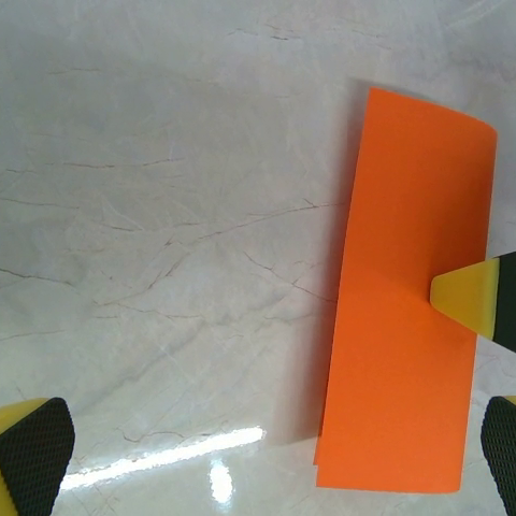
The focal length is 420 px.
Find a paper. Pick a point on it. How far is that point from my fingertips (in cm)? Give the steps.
Where the fingertips would meet: at (275, 419), depth ≈ 9.3 cm
Paper: at (407, 247), depth ≈ 21.7 cm
Ahead = object depth - fingertip depth = 21.7 - 9.3 = 12.4 cm
Right of the fingertips ≈ 6.9 cm
Down from the fingertips ≈ -4.1 cm
Total distance = √(ahead² + right² + down²) = √(12.4² + 6.9² + (-4.1)²) = 14.8 cm
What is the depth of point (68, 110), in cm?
14.7
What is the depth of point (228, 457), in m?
0.183
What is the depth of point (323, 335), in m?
0.212
